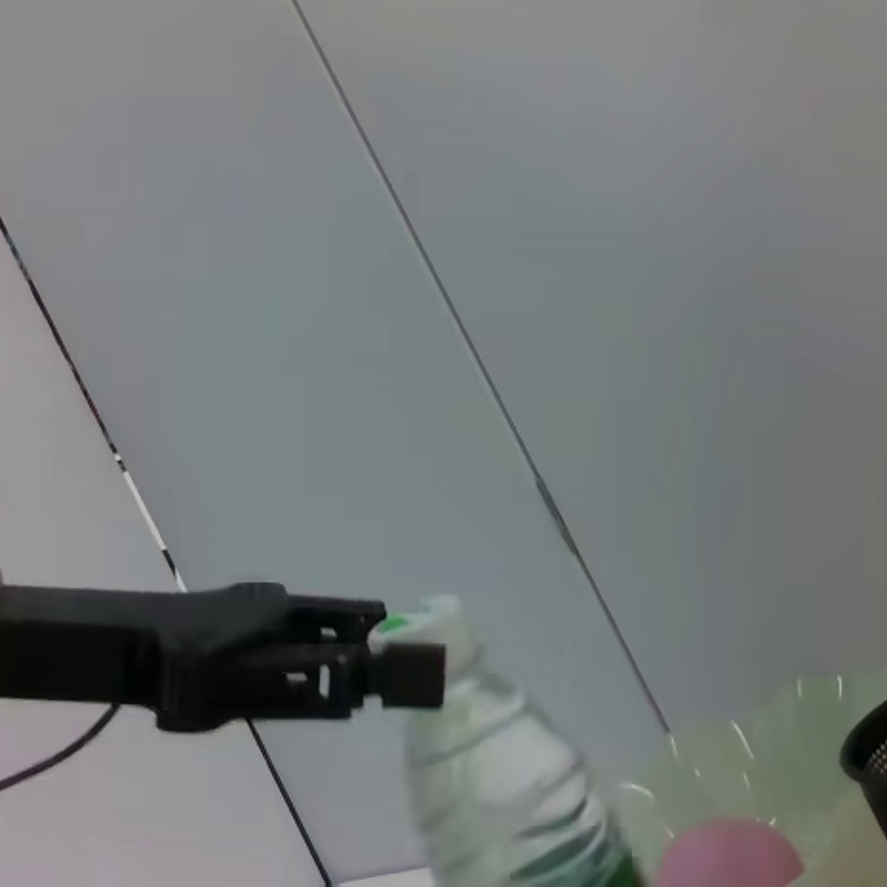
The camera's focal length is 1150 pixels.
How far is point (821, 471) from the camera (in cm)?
53.8
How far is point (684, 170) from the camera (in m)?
0.536
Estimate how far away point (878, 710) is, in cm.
34.5
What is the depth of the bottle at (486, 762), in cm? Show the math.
Real span: about 4.9 cm
Edge pixels: (410, 797), (556, 732)
Span in pixels = sqrt((556 - 410)^2 + (797 - 732)^2) = 160 px
Depth = focal length * real span / span in pixels = 1150 * 4.9 / 160 = 35.2 cm
